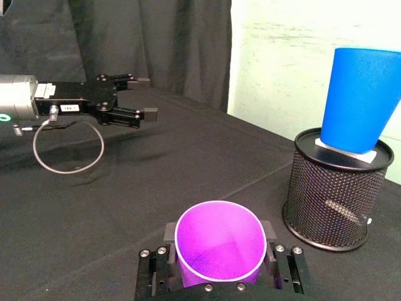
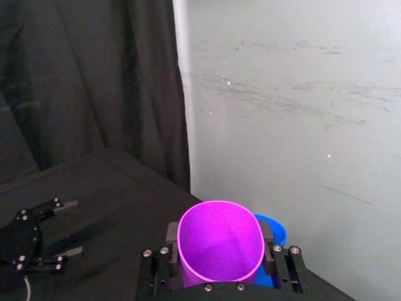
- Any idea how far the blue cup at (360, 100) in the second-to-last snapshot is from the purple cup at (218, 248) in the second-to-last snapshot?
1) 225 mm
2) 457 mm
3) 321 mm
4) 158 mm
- 4
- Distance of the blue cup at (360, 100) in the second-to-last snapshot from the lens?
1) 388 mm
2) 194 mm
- 2
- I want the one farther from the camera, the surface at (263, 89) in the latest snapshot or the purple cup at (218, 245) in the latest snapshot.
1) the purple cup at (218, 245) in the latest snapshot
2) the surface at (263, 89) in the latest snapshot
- 2
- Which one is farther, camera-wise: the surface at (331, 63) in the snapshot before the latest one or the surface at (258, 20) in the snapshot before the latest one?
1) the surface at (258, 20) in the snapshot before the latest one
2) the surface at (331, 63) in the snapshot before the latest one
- 1
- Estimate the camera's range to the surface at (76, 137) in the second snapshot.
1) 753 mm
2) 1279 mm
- 1
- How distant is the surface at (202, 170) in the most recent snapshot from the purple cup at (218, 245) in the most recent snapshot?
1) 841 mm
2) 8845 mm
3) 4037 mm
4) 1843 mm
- 1
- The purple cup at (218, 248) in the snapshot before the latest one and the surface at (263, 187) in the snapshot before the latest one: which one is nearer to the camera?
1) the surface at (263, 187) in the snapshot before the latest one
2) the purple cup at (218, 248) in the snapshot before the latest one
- 2
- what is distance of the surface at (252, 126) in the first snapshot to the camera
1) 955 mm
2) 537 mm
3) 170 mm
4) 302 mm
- 2
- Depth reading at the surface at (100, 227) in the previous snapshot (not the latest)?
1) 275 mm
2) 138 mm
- 1
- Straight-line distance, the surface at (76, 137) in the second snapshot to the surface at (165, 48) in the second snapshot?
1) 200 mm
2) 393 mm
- 2
